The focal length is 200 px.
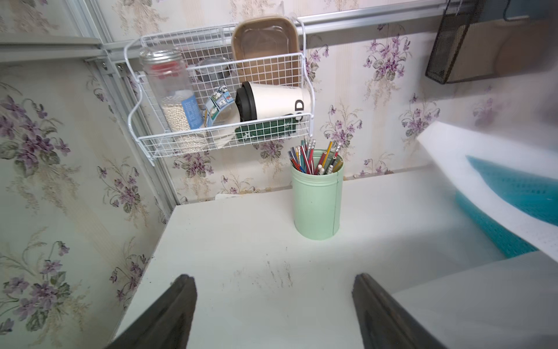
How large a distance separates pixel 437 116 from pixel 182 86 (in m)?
0.684

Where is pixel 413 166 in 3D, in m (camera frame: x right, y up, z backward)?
(0.459, 0.016, -0.648)

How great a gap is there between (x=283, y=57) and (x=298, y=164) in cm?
18.4

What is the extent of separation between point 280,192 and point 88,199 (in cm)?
41.7

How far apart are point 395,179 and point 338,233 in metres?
0.273

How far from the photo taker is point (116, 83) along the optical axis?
0.424 metres

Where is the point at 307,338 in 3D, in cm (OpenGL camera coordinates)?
(4.7, -22.8, -28.8)

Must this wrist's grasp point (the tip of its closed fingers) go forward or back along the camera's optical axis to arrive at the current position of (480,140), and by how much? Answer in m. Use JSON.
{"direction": "forward", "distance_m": 0.088}

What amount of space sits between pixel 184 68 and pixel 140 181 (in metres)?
0.334

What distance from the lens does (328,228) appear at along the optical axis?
411 mm

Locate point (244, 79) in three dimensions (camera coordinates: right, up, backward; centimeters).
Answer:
(-5.8, 16.3, -37.1)

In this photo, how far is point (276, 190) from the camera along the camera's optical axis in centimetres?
58.1

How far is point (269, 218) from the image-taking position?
0.495 meters

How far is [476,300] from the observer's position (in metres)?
0.304

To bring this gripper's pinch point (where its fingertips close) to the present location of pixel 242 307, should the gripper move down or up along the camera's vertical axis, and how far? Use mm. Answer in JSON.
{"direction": "down", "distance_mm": 164}

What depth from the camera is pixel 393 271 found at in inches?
13.94

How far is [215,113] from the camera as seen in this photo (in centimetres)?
33.2

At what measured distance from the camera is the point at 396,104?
1.810 ft

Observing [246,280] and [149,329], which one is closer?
[149,329]

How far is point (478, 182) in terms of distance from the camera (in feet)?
0.553

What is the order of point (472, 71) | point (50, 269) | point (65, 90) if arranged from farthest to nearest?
1. point (472, 71)
2. point (65, 90)
3. point (50, 269)

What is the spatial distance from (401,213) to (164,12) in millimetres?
666

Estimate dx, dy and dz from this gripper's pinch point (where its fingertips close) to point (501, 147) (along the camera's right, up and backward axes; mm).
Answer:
(204, 71, -82)

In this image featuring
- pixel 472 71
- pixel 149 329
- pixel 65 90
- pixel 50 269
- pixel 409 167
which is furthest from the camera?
pixel 409 167

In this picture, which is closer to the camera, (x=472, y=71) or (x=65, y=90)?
(x=65, y=90)

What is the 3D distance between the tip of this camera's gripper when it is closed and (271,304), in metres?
0.284

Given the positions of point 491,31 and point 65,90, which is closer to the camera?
point 65,90
